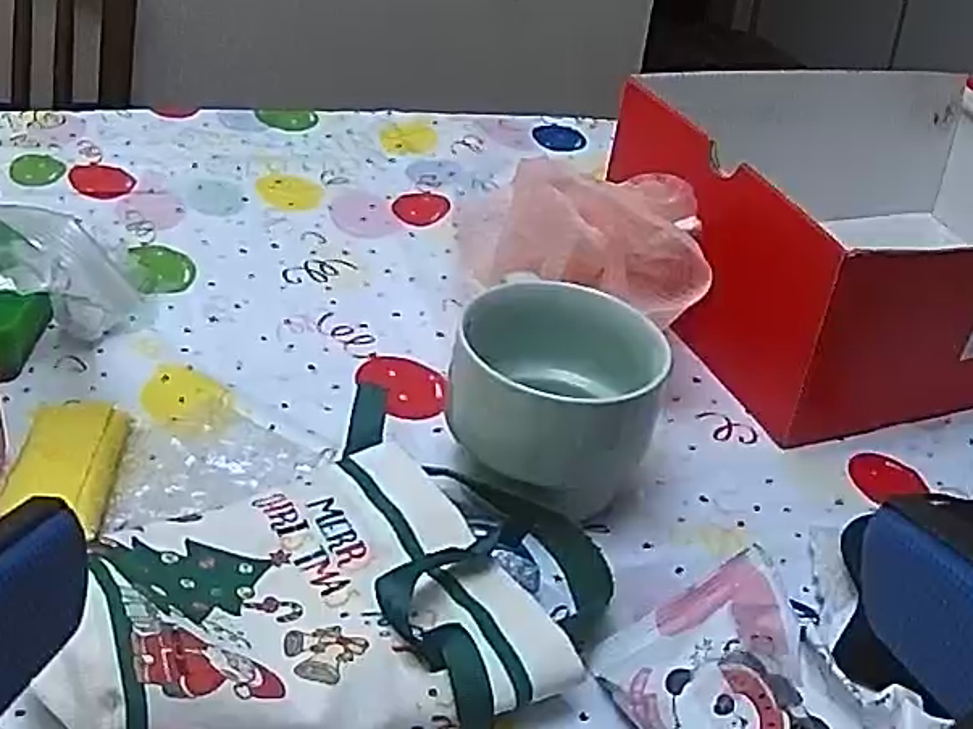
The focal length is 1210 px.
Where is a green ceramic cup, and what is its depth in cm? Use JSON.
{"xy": [530, 394], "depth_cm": 45.2}
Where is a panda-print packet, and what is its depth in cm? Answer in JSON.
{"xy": [726, 678], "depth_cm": 38.3}
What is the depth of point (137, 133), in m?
0.775
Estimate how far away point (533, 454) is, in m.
0.462
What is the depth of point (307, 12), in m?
1.515
